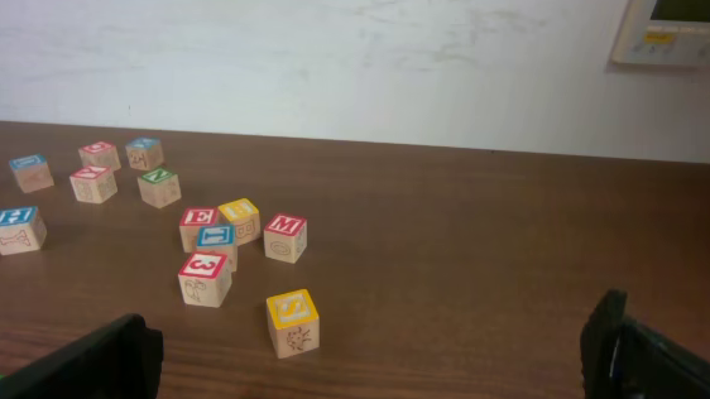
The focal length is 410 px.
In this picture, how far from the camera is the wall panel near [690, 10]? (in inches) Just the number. 19.6
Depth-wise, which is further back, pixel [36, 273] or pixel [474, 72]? pixel [474, 72]
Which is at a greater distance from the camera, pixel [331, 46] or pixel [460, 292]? pixel [331, 46]
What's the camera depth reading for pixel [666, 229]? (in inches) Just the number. 17.9
